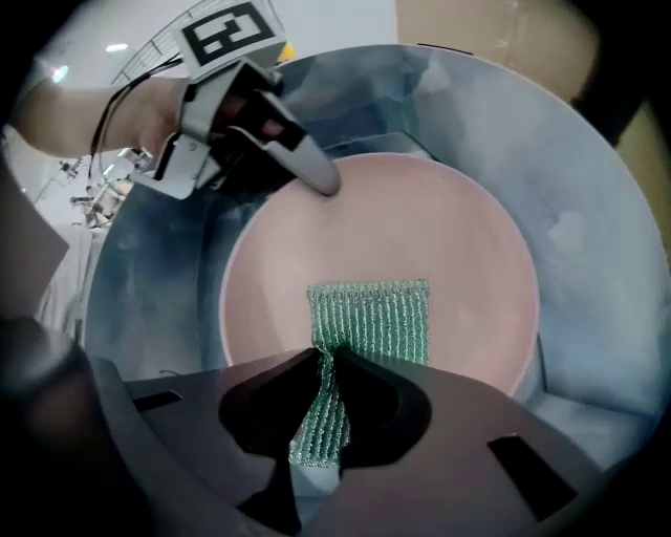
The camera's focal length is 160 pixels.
In camera coordinates, the spot at (x=307, y=190) has a depth of 0.140 metres.
The spot at (x=455, y=211) appears at a camera distance of 0.123 metres.
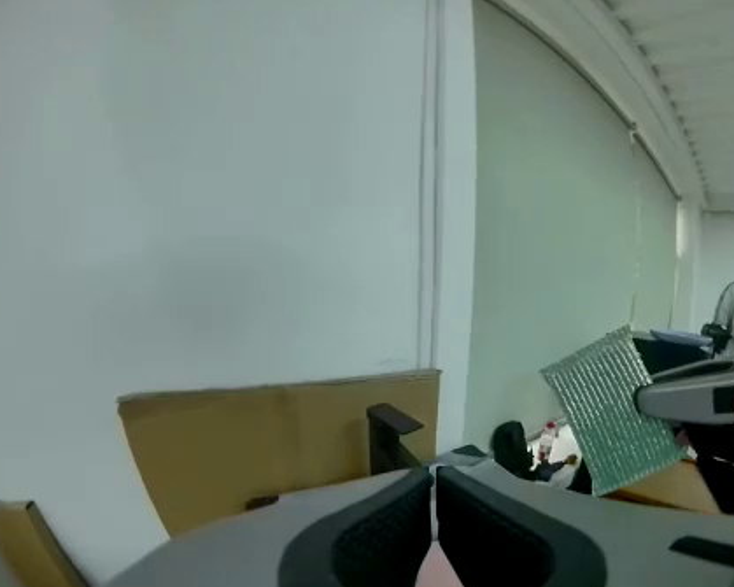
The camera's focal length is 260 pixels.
In camera coordinates, the scrubber at (x=617, y=409) has a depth of 0.137 metres.
The spot at (x=351, y=165) appears at a camera distance of 0.508 metres.
